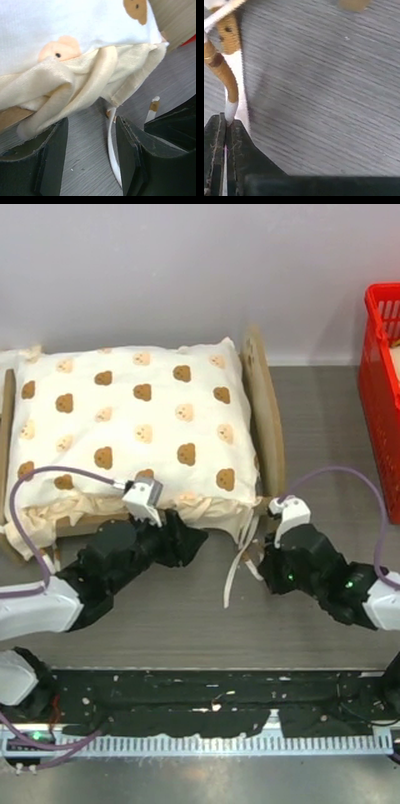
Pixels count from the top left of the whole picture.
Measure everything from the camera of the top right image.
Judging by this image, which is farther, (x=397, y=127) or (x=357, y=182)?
(x=397, y=127)

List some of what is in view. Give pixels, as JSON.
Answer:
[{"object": "thin tie ribbon", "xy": [216, 59]}]

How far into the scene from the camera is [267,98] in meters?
0.18

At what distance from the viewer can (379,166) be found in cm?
18.0

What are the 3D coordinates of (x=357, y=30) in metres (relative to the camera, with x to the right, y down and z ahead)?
(0.028, -0.035, 0.176)

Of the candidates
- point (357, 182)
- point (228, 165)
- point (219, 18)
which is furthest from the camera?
point (219, 18)

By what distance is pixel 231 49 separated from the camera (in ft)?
0.58

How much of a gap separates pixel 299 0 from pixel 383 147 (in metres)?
0.09

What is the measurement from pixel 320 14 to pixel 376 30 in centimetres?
3.0

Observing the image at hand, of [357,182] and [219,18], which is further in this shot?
[219,18]

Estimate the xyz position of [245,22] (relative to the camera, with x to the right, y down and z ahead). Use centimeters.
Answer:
(-3.2, -4.2, 17.7)

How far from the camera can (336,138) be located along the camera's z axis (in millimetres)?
179

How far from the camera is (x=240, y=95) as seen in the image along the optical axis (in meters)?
0.18

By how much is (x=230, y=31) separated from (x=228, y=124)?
6.5 centimetres

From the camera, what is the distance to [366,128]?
179mm

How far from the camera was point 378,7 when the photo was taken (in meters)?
0.18

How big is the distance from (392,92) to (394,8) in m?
0.04

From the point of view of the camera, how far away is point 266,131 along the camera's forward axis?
18.0 centimetres
